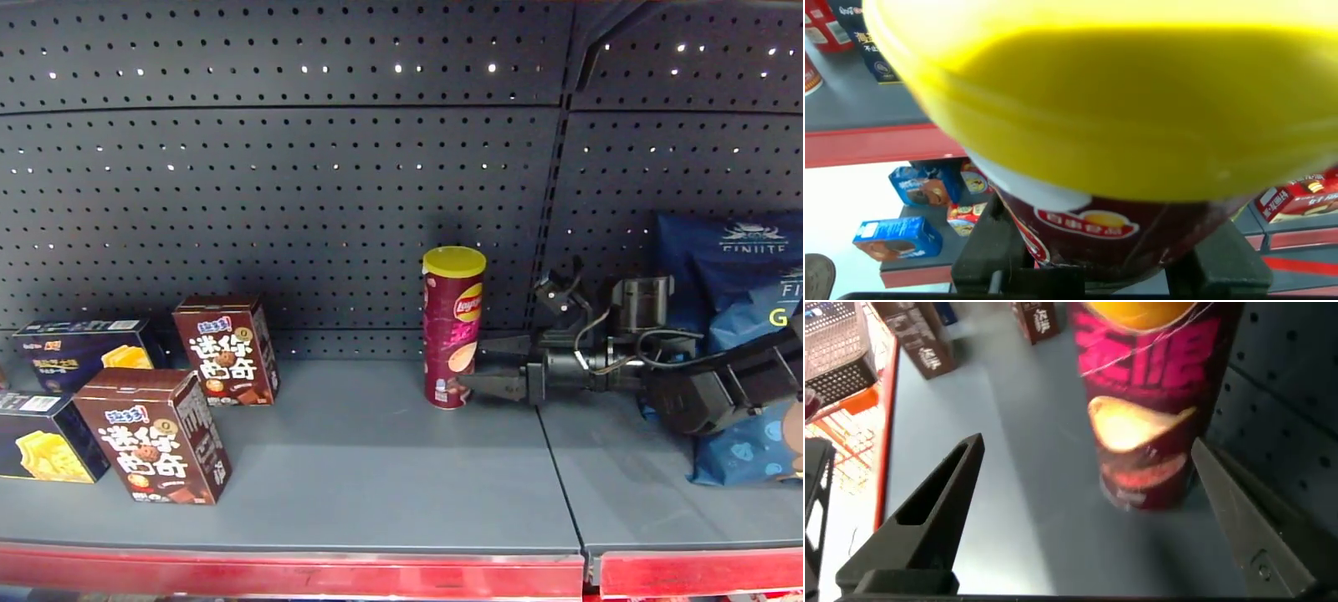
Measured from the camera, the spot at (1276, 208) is 614 mm away.
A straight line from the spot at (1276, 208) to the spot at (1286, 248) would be 135 mm long.
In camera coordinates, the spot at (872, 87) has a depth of 329 mm.
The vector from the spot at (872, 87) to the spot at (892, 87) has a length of 24 mm.
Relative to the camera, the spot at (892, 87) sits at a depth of 330 mm.
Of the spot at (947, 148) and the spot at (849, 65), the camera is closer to the spot at (947, 148).
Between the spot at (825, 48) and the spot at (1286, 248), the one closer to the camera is the spot at (825, 48).
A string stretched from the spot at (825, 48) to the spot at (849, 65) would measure 56 mm.
